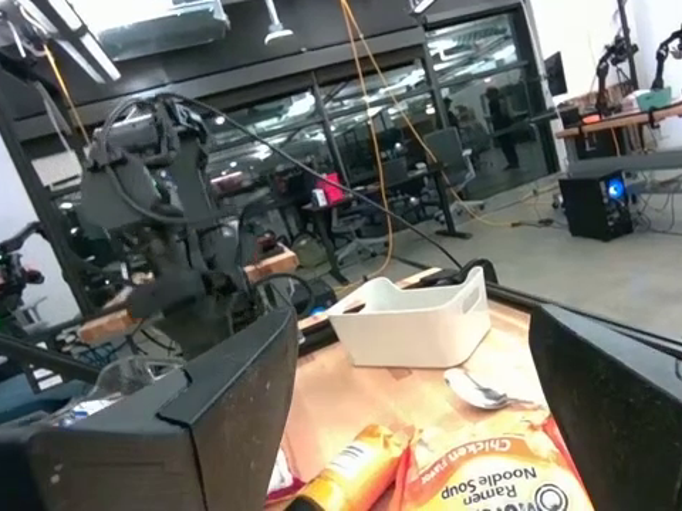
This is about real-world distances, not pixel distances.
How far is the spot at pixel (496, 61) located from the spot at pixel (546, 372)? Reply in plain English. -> approx 5.55 m
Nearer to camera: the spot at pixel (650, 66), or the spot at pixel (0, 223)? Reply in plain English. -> The spot at pixel (0, 223) is closest.
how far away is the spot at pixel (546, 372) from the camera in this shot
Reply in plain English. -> It's roughly 0.11 m from the lens.
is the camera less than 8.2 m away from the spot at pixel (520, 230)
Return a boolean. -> true
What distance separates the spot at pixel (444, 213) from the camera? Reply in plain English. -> I'd say 4.83 m.
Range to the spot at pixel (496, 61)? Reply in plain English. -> Close to 4.93 m.
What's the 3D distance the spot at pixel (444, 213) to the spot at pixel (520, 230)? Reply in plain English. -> Estimated: 0.87 m.
